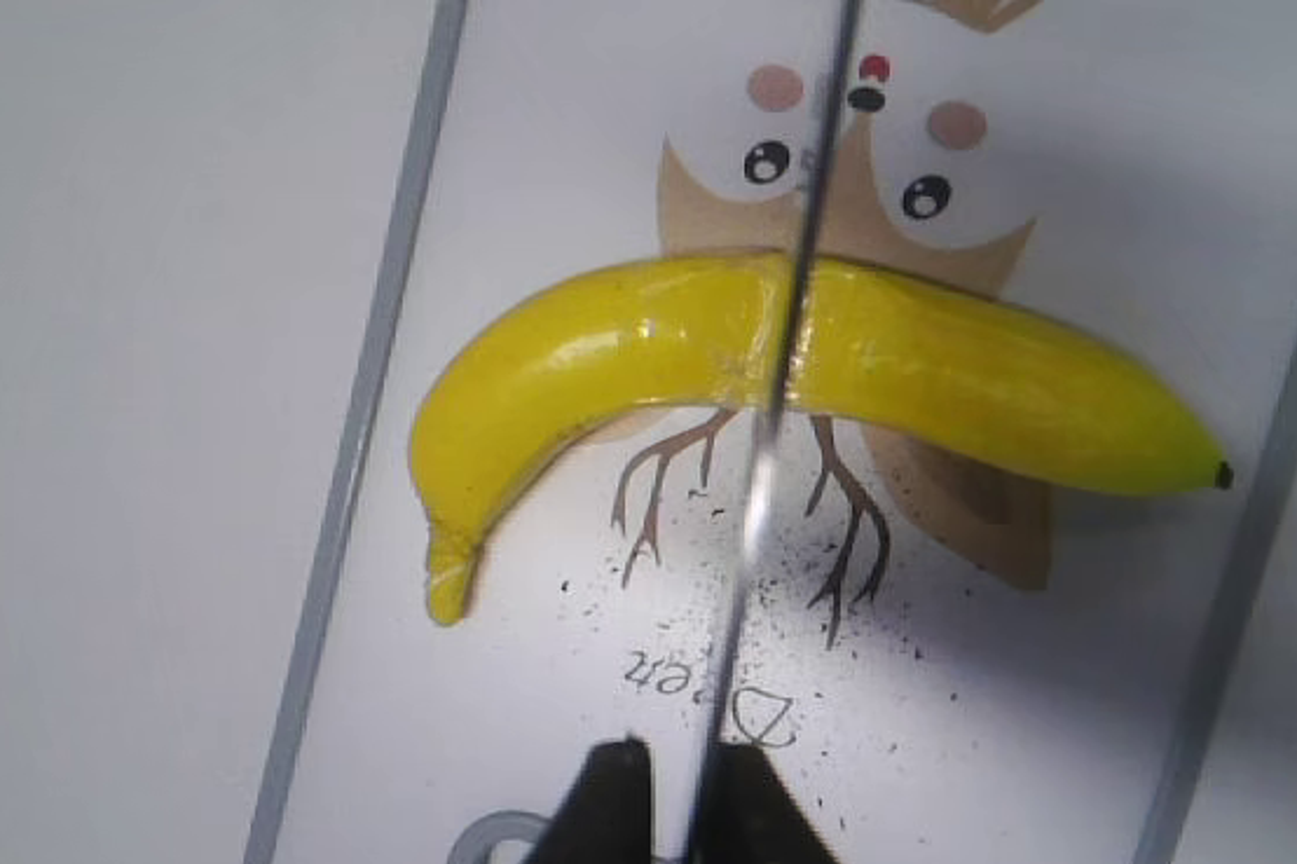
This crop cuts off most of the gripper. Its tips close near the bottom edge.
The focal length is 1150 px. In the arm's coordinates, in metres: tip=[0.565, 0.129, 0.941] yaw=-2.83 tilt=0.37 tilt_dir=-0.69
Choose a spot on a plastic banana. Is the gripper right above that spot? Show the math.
Plastic banana: at (996, 385)
Going straight down, the gripper lands at: (809, 627)
Offset right in the image: about 0.041 m
Offset up in the image: about 0.057 m
Image right, in the arm's axes = (cos(yaw), sin(yaw)) = (cos(-2.83), sin(-2.83)) = (-0.952, -0.307)
Image up, in the arm's axes = (-sin(yaw), cos(yaw)) = (0.307, -0.952)
Move = offset right * image right + offset up * image up = 0.041 * (-0.952, -0.307) + 0.057 * (0.307, -0.952) = (-0.022, -0.067) m
Target = tip + move = (0.565, 0.129) + (-0.022, -0.067) = (0.543, 0.062) m
Distance to move = sqrt((-0.022)^2 + (-0.067)^2) = 0.071 m
Lined up (within 0.02 m)? 0.071 >= 0.02, so no
